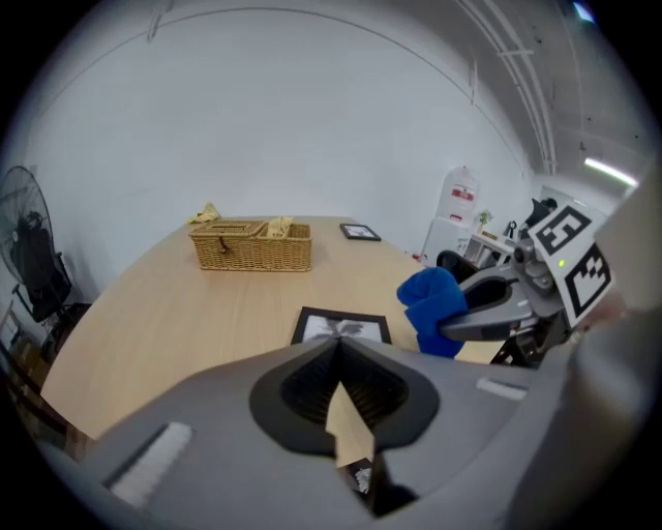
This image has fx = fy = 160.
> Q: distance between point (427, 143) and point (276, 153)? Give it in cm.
112.1 centimeters.
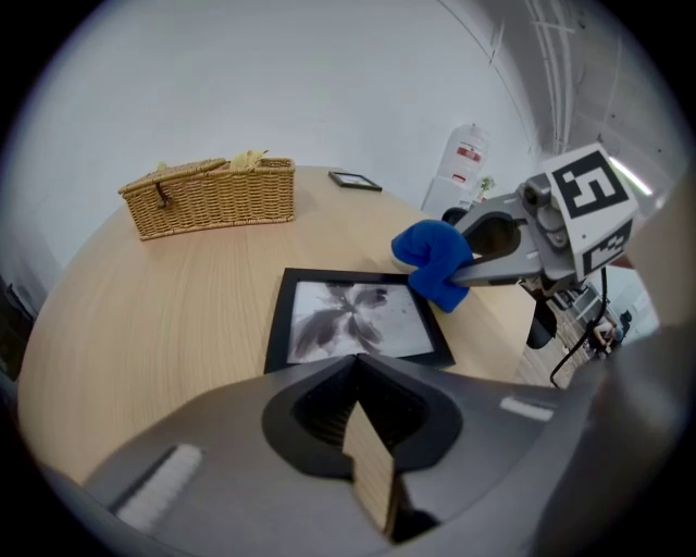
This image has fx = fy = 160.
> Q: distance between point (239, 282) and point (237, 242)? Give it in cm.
8.3 centimeters.
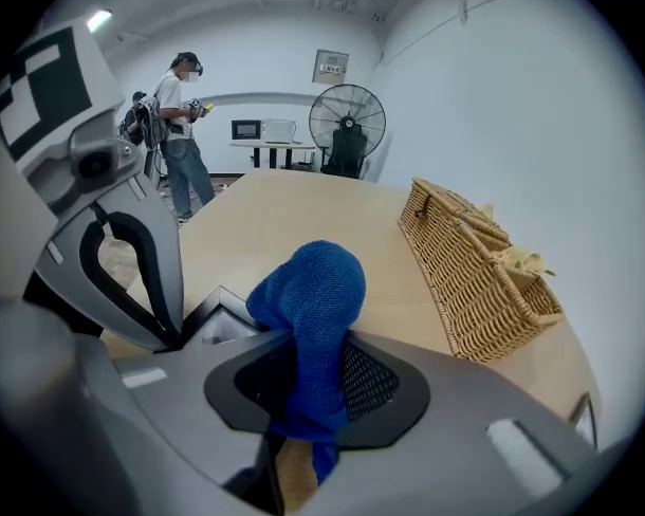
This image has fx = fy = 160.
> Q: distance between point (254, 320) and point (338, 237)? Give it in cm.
17.3 centimeters.
